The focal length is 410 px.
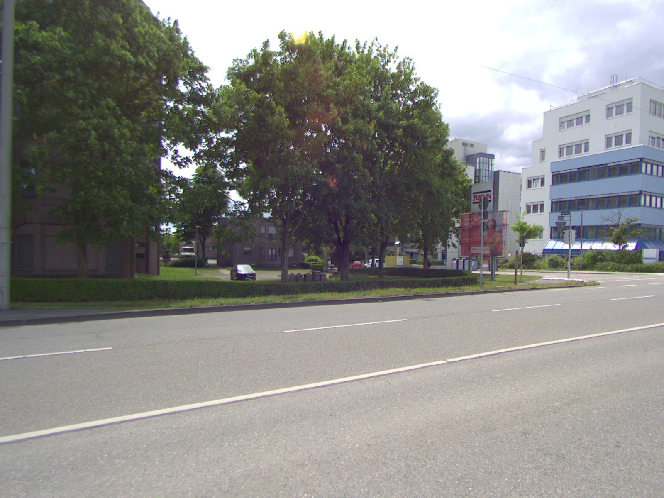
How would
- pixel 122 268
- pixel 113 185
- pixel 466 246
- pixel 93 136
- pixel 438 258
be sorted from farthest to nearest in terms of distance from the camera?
pixel 438 258
pixel 466 246
pixel 122 268
pixel 113 185
pixel 93 136

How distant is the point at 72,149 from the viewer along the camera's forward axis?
11.8 meters

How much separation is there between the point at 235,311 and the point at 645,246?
4338cm

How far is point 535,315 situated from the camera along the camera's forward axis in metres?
9.52

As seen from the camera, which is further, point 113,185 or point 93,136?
point 113,185

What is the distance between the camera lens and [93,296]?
48.3 feet

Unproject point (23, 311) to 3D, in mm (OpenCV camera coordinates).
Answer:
(-7390, 1430, 10009)

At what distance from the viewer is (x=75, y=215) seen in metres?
14.1

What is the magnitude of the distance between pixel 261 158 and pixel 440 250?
60.3m

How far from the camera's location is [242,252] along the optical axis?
54126 mm

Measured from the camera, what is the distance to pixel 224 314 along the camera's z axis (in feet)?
31.9

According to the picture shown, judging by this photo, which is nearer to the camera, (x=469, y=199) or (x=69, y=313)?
(x=69, y=313)

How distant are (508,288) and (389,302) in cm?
699

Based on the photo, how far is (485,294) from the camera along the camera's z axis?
46.5 feet

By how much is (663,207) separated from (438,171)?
1539 inches

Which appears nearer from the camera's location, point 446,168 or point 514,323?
point 514,323

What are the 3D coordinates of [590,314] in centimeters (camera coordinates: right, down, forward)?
(622, 152, 965)

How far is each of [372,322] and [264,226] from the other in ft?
153

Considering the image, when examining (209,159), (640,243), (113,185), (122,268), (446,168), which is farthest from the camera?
(640,243)

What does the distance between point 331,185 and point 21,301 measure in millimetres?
11265

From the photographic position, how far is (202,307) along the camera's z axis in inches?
412

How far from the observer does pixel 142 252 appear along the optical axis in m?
38.0

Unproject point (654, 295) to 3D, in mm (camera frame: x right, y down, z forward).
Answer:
(10989, 1530, 13601)
